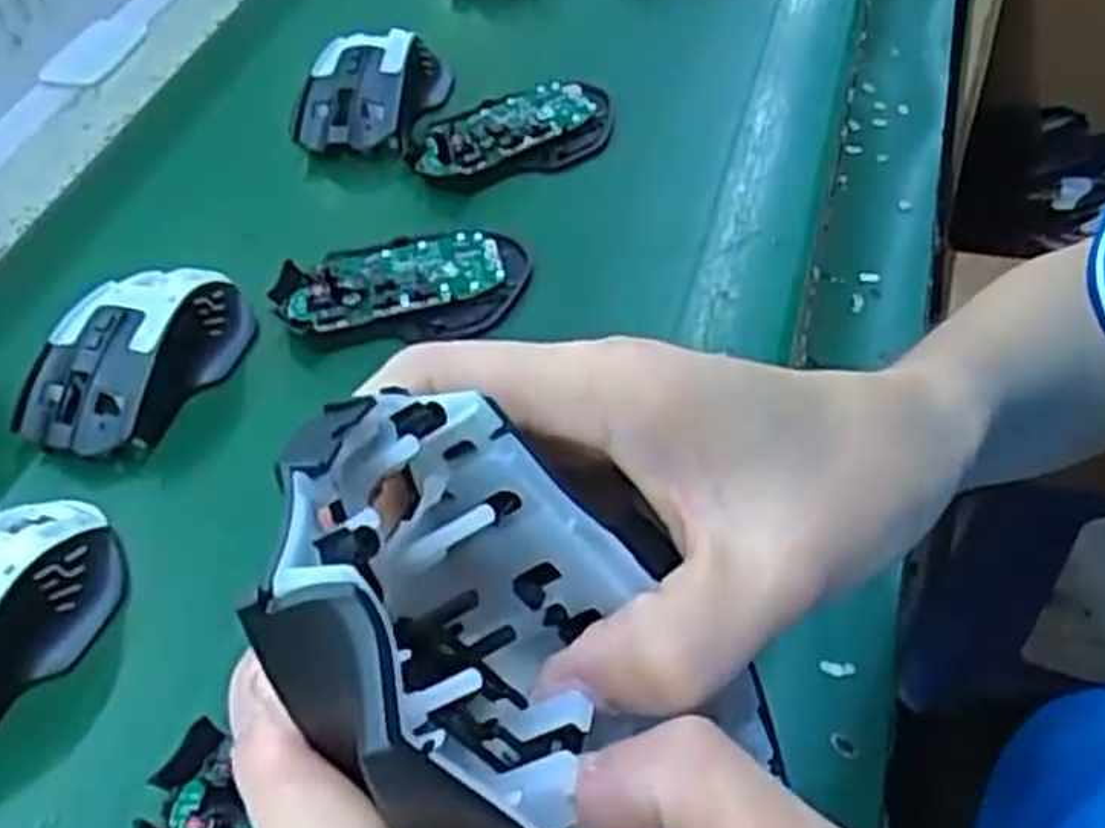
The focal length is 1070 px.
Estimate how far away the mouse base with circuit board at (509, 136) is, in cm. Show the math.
Edge pixels: (407, 163), (612, 112)
Physical size ≈ 11.3 cm
Size in the image = √((612 - 407)² + (163 - 112)²) = 211 px
Depth = focal length × physical size / size in the image = 1070 × 11.3 / 211 = 57.3 cm
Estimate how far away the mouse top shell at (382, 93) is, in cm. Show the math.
Edge pixels: (301, 89), (453, 89)
Physical size ≈ 8.4 cm
Size in the image = 453 - 301 = 152 px
Depth = focal length × physical size / size in the image = 1070 × 8.4 / 152 = 59.1 cm
